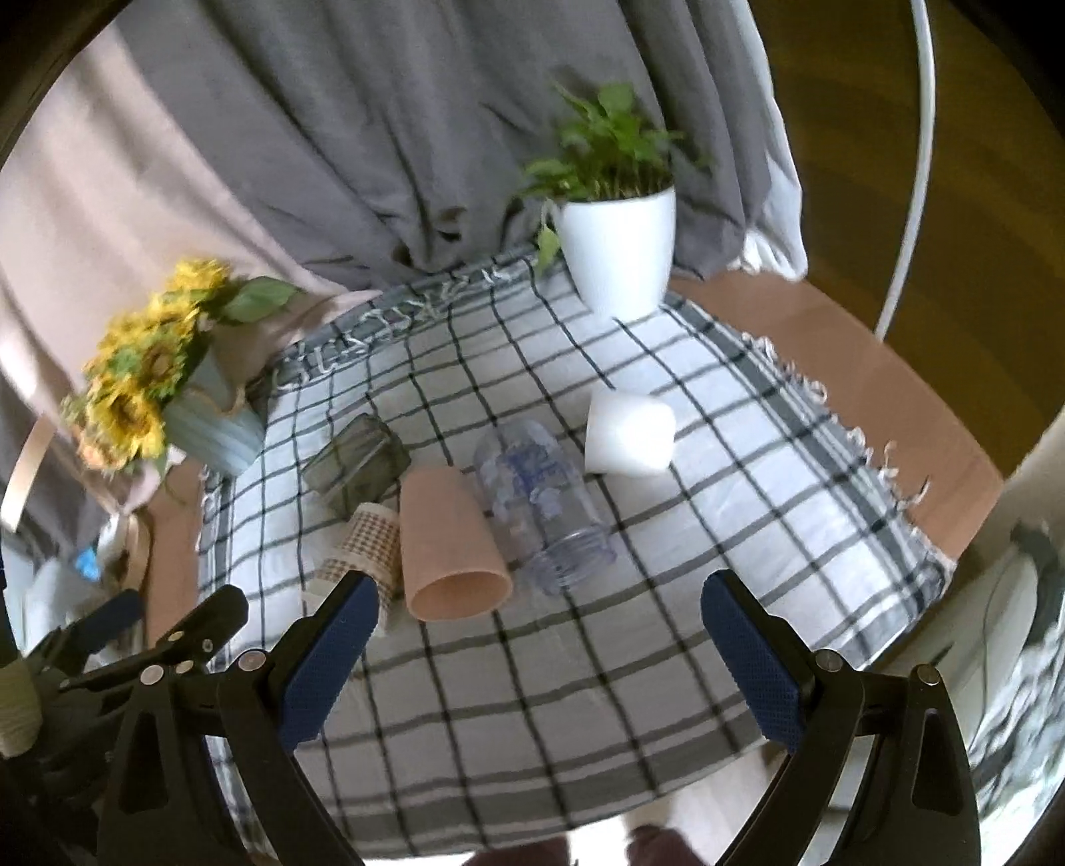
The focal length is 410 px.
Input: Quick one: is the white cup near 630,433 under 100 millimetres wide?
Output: yes
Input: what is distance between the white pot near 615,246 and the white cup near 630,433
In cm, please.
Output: The distance is about 21 centimetres.
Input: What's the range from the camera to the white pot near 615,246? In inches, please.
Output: Around 15 inches.
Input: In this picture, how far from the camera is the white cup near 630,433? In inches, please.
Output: Roughly 12 inches.
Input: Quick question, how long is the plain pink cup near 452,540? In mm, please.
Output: That's around 118 millimetres.
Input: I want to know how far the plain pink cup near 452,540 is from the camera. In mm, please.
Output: It's about 261 millimetres away.
